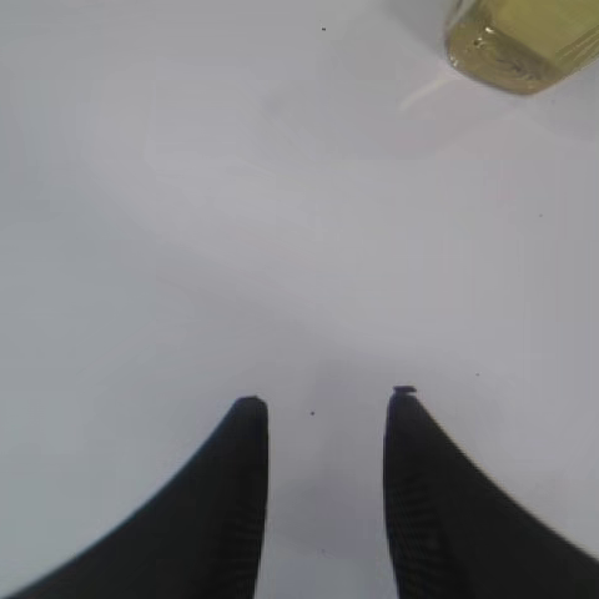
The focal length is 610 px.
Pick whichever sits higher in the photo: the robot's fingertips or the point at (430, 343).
the point at (430, 343)
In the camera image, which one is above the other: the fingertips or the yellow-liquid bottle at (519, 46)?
the yellow-liquid bottle at (519, 46)
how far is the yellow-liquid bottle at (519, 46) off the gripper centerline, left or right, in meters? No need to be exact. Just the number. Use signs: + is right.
+0.09
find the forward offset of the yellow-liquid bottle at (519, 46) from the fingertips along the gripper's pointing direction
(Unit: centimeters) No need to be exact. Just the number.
19
